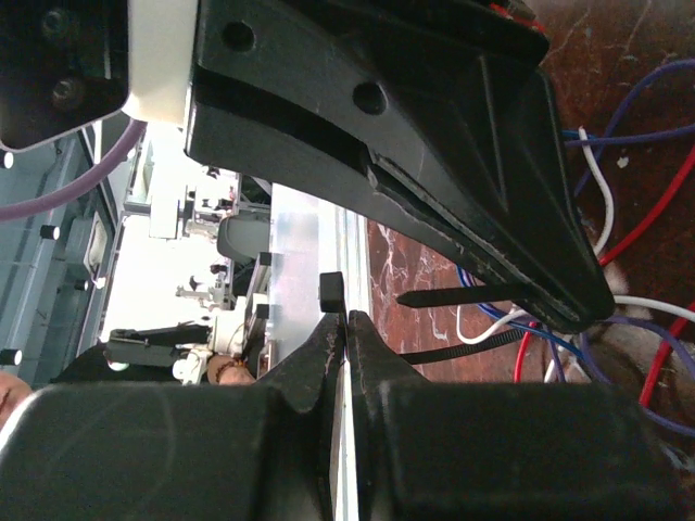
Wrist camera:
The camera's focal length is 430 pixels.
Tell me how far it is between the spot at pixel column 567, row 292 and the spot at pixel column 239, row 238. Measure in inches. The segment joining the spot at pixel column 567, row 292 and the spot at pixel column 239, row 238 has a length of 79.5 inches.
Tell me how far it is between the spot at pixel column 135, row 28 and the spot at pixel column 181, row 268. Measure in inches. The segment joining the spot at pixel column 135, row 28 and the spot at pixel column 181, row 268 has a length of 117.4 inches.
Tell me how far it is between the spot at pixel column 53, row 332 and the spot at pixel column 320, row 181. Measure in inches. The segment joining the spot at pixel column 53, row 332 and the spot at pixel column 320, row 181 has a length of 182.7 inches.
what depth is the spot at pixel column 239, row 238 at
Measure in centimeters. Seen from the camera, the spot at pixel column 239, row 238 lies at a depth of 203.2 centimeters.
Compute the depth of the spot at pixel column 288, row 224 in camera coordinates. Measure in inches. Measured from the camera, the spot at pixel column 288, row 224 is 27.8 inches away.
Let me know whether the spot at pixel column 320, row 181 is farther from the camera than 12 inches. no
